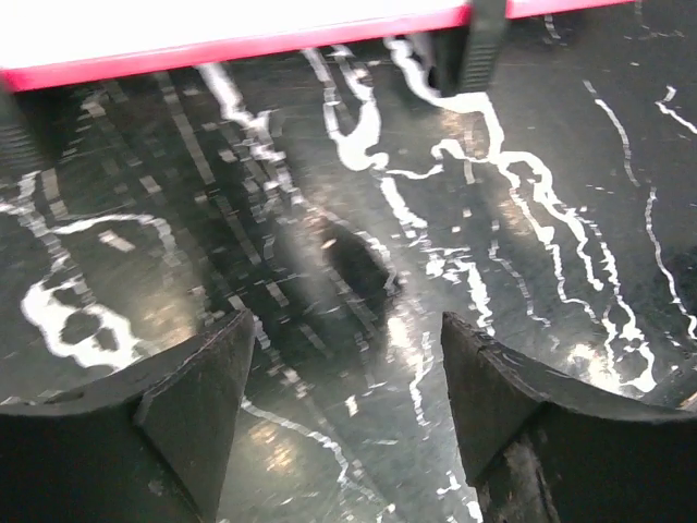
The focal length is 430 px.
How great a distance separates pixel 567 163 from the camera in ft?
0.612

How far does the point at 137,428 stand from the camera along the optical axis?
69 millimetres

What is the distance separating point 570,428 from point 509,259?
132 millimetres

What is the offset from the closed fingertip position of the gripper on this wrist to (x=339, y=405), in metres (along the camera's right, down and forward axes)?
(-0.003, 0.041, 0.032)

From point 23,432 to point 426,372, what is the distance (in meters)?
0.160

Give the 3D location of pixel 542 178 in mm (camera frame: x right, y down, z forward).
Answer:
(85, -38, 185)

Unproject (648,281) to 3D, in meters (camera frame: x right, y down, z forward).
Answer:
(0.144, 0.008, 0.203)

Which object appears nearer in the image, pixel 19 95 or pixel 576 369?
pixel 19 95

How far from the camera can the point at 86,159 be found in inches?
5.93

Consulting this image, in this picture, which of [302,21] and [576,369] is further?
[576,369]

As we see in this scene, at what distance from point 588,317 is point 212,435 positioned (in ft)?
0.573

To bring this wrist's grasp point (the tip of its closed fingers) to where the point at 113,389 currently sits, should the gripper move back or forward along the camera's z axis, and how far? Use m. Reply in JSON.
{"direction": "back", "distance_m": 0.071}

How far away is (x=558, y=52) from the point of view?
0.179 meters

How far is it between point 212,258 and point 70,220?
5.2 centimetres

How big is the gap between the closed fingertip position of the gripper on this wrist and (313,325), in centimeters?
2.9

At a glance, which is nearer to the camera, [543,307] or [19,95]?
[19,95]

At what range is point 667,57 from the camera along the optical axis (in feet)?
0.619

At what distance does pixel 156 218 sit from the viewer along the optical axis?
15.8 cm

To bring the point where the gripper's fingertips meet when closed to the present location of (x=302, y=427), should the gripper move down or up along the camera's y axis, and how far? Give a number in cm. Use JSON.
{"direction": "down", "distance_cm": 4.9}

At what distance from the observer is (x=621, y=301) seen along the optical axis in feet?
0.661

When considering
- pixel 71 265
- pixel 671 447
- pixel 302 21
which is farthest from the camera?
pixel 71 265

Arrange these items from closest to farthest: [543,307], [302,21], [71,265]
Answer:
1. [302,21]
2. [71,265]
3. [543,307]

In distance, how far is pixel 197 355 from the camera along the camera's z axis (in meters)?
0.100

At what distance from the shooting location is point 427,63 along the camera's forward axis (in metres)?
0.169

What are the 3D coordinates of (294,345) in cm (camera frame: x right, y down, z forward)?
(-2.3, 3.3, 17.4)

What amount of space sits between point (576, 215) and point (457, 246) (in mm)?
59

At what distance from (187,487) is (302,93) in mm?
135
